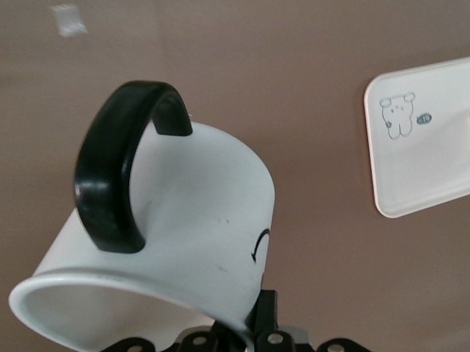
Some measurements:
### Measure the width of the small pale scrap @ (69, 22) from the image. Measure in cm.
The small pale scrap @ (69, 22): about 2.5cm.

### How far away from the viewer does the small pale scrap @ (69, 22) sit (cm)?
Around 39.5cm.

